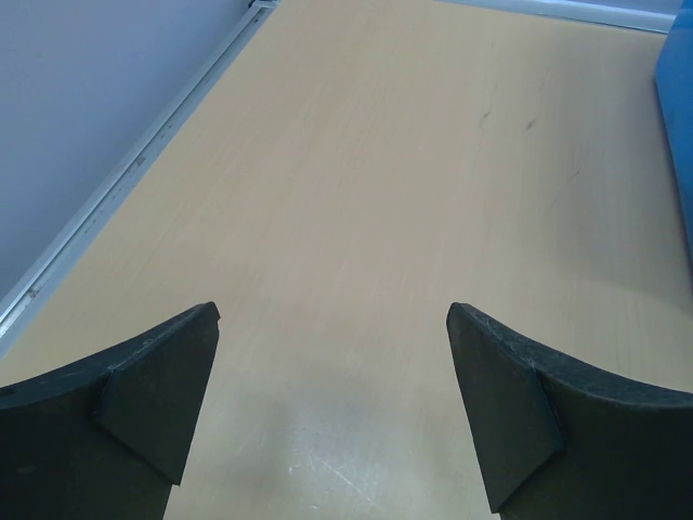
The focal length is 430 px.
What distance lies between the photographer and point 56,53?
275 mm

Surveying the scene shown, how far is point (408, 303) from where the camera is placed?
23.7cm

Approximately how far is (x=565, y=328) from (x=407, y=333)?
0.085 meters

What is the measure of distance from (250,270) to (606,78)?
1.055 feet

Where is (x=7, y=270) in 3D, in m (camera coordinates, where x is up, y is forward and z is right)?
(-0.003, 0.273, -0.223)

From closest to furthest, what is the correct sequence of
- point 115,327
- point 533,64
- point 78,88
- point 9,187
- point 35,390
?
point 35,390, point 115,327, point 9,187, point 78,88, point 533,64

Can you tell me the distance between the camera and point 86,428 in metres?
0.075

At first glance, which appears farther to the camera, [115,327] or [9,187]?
[9,187]

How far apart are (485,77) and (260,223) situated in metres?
0.224

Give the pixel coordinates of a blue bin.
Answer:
(680, 141)

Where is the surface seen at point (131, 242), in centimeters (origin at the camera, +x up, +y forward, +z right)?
(1.5, 26.4, -13.7)

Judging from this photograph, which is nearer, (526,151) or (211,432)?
(211,432)

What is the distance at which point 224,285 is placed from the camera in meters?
0.245

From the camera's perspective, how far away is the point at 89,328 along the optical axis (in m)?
0.232

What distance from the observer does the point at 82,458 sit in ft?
0.244

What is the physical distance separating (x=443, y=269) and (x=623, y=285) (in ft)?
0.334

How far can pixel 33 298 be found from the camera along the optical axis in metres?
0.263

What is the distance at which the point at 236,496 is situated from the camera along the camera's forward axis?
18.7 centimetres
